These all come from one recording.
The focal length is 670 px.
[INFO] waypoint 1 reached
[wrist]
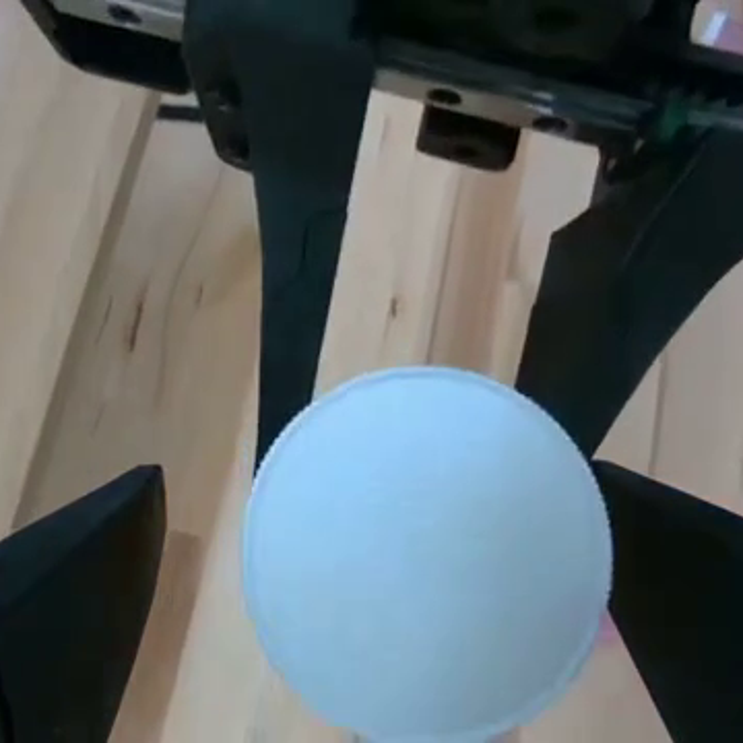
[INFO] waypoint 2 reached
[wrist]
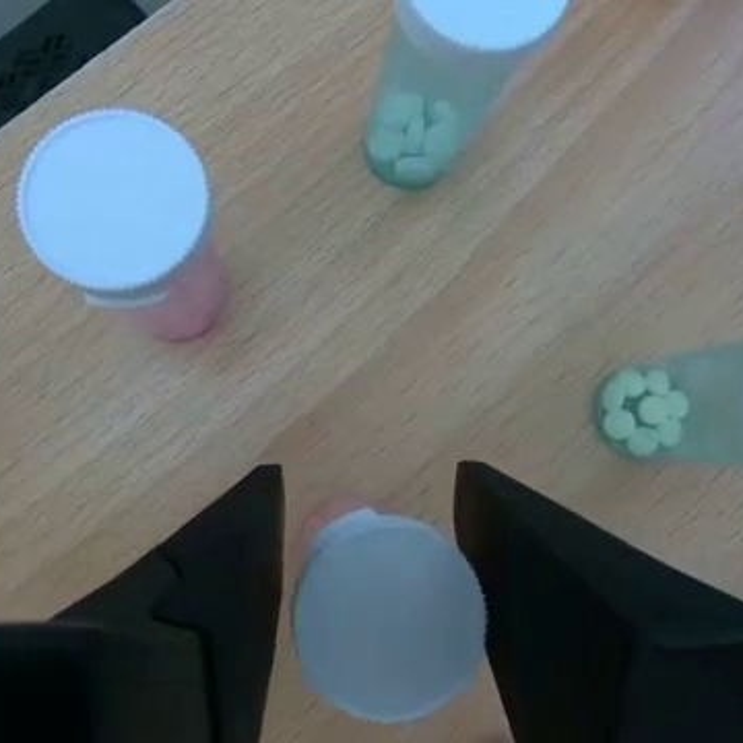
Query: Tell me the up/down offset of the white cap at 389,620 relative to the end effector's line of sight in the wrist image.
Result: 0.5 centimeters down
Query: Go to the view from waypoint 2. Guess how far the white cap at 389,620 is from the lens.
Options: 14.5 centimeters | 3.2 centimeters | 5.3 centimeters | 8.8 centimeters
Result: 8.8 centimeters
